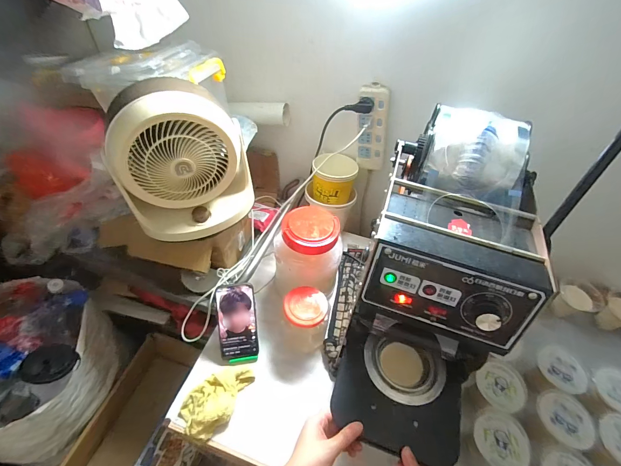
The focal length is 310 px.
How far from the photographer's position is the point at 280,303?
27.44 inches

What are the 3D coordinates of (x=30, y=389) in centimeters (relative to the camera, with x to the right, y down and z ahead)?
(-58.0, 32.5, 63.9)

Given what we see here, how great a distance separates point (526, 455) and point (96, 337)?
3.029 feet

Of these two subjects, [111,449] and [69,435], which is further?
[111,449]

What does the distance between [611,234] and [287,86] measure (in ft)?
4.824

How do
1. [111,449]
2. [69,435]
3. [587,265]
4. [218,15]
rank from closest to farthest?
[218,15] < [69,435] < [111,449] < [587,265]

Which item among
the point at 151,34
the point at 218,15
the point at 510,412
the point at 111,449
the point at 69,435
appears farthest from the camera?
the point at 111,449

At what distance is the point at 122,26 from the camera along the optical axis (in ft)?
1.175

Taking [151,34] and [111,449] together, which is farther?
[111,449]

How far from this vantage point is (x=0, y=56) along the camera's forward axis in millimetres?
803

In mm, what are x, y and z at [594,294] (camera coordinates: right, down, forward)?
(679, 146, 736)

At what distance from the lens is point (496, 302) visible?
0.367 meters

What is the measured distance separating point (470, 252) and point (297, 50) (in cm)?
60.0

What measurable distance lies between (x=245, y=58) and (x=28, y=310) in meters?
0.749

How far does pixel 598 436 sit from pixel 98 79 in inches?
45.14

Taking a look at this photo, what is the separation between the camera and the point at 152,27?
39.9 cm

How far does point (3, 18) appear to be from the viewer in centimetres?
74.9

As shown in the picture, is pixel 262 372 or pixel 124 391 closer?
pixel 262 372

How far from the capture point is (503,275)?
0.361 m

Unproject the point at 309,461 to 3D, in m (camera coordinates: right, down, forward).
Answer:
(-0.001, 0.301, 0.404)

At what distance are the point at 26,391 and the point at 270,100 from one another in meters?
0.841

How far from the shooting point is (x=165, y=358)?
3.480ft

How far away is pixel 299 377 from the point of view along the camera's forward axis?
0.656 metres
